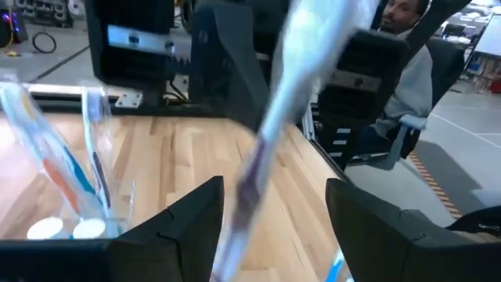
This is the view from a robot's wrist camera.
Query: lateral offset of the toothbrush @ (311,15) from the gripper fingers? Report lengths in cm. Roughly is fine.
Result: 1cm to the right
Query: How far is the toothbrush @ (311,15) from the tool's pointing line, up or down, in the wrist camera image? Report lengths in cm. Roughly is fine.
Result: 7cm up
